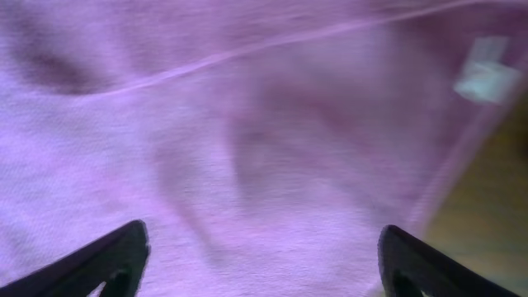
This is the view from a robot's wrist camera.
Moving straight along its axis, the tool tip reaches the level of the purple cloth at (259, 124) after 3 in.
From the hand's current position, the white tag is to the right.
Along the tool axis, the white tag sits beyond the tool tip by 4 in.
